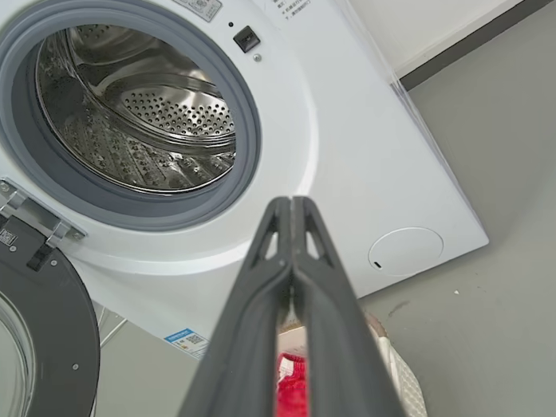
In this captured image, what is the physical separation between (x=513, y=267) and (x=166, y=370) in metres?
0.807

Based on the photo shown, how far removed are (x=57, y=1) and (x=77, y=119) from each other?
17.52 inches

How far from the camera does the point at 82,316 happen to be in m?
0.596

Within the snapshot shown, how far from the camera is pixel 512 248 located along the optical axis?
60.4 centimetres

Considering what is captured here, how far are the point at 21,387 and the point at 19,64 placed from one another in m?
0.413

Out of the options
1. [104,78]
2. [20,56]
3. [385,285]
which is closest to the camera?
[20,56]

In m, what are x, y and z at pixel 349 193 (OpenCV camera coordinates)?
(0.096, -0.021, 0.532)

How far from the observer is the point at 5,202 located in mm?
576

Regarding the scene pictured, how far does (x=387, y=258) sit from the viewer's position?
0.620 meters

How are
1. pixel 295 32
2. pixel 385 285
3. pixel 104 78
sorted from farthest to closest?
1. pixel 104 78
2. pixel 385 285
3. pixel 295 32

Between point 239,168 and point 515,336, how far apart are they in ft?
1.426

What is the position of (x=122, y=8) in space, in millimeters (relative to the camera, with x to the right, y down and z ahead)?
(-161, -207, 396)

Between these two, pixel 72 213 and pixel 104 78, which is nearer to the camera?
pixel 72 213

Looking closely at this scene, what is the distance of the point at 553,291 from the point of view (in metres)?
0.530

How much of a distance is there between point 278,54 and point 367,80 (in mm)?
102

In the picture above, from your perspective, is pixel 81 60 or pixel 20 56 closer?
pixel 20 56

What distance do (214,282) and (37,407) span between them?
289mm

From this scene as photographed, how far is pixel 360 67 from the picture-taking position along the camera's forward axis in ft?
1.360

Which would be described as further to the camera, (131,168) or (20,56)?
(131,168)

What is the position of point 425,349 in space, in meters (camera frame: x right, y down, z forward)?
(0.222, 0.213, 0.599)

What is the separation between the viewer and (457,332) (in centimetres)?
58.4

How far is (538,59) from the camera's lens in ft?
2.665

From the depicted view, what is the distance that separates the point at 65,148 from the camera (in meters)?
0.609
